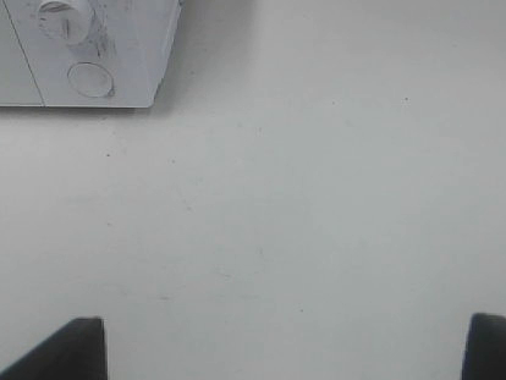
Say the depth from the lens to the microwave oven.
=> 46.3 cm
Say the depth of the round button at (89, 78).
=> 50.2 cm
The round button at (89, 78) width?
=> 3.6 cm
